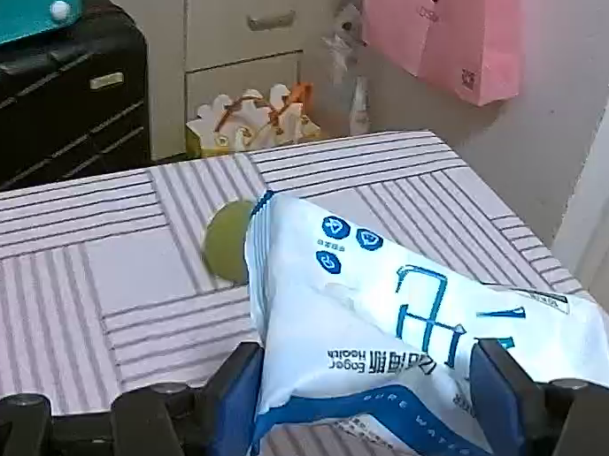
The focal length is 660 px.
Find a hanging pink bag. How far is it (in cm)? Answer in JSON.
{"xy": [445, 3], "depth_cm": 95.1}
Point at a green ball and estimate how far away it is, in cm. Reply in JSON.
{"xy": [228, 233], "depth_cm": 34.8}
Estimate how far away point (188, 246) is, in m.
0.380
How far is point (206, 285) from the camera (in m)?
0.359
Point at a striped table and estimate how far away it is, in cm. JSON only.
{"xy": [47, 295], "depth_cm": 33.0}
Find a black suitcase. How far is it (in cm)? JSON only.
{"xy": [29, 118], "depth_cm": 81.4}
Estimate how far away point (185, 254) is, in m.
0.374
